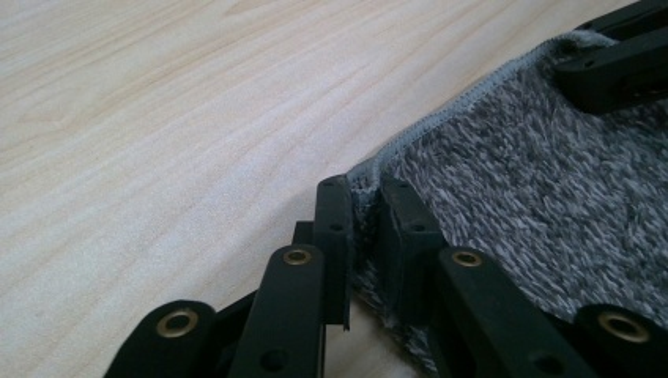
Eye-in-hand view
Distance from camera: which is greater, the point at (456, 214) or the point at (315, 57)? -> The point at (315, 57).
Of the point at (115, 140) and the point at (519, 274), is the latter farther from the camera? -> No.
how much further back is the point at (107, 356) compared to the point at (424, 257) -> 2.5 centimetres.
From this vantage point, how far off is the point at (197, 175)? -> 11.8 centimetres.
